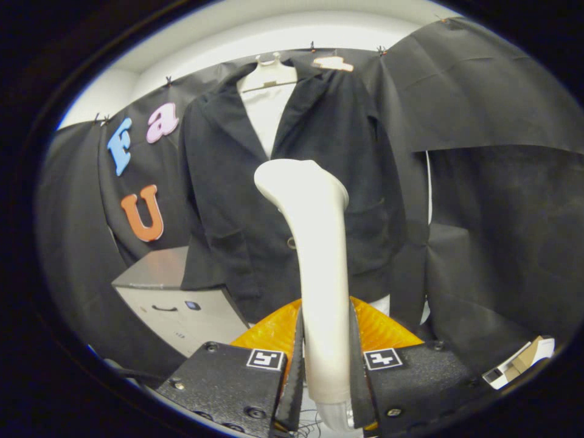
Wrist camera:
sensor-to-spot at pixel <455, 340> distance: 57.4 cm.
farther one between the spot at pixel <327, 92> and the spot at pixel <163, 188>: The spot at pixel <163, 188>.
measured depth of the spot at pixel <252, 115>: 32.0 cm.
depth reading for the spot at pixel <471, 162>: 47.5 cm.
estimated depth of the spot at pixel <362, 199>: 32.0 cm.
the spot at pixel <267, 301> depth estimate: 34.5 cm.
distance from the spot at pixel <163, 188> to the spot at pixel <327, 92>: 82.2 cm.
